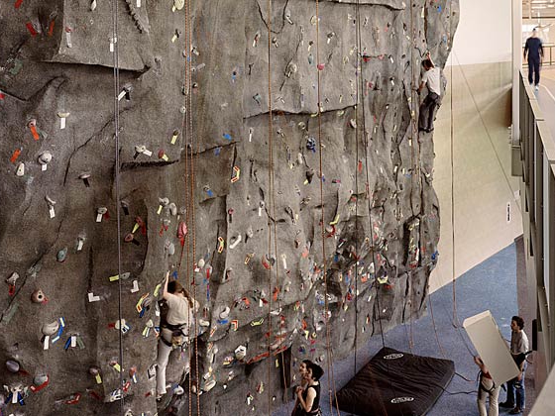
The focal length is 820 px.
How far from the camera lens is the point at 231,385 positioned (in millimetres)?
9546

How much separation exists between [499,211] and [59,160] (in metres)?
13.9

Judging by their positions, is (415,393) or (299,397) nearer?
(299,397)

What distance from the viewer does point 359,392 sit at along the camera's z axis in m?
10.5

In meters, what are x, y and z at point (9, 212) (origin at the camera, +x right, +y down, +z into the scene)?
(-1.83, 0.03, 5.60)

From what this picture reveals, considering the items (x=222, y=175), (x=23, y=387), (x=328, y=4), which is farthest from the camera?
(x=328, y=4)

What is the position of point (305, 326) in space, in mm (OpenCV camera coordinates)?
(373, 1561, 10762)

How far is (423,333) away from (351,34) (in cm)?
553

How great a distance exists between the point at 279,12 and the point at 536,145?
351 cm

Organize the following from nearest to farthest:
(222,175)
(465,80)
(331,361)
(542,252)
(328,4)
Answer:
1. (542,252)
2. (222,175)
3. (328,4)
4. (331,361)
5. (465,80)

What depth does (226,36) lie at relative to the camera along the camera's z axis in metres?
7.49

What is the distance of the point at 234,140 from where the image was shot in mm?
7619

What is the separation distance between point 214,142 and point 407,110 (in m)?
6.50

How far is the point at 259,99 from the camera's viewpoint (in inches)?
332

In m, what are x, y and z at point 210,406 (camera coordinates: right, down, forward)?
(-0.75, 2.23, 9.17)

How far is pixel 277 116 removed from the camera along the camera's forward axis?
9079 millimetres

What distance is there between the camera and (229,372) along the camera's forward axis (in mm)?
9179

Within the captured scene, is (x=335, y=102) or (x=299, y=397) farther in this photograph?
(x=335, y=102)

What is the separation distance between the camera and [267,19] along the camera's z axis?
8377mm

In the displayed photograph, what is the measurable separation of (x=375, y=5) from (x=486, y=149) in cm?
672

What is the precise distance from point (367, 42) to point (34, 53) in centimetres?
640

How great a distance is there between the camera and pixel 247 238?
28.3 feet
